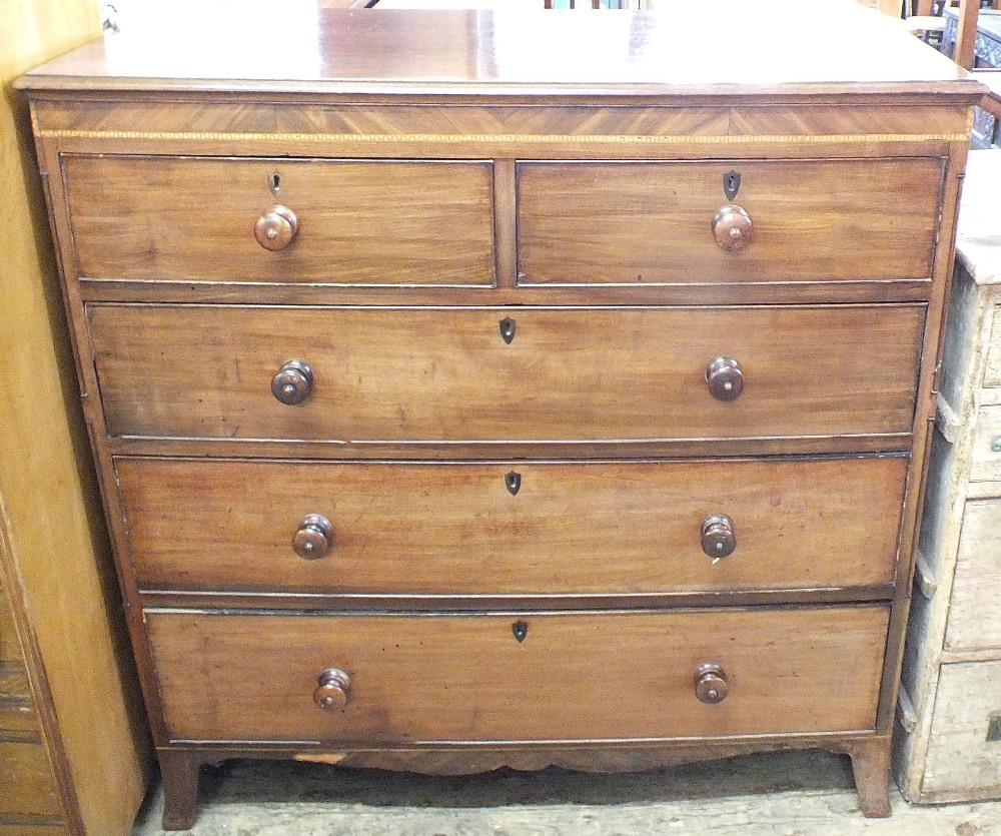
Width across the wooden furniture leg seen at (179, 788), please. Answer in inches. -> 2.0 inches.
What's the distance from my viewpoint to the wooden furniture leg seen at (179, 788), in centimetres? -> 245.6 centimetres.
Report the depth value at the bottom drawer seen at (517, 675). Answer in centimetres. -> 236.4 centimetres.
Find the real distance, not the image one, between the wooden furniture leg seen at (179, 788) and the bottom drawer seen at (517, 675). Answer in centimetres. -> 53.9 centimetres.
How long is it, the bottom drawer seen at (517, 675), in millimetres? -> 1036 millimetres.
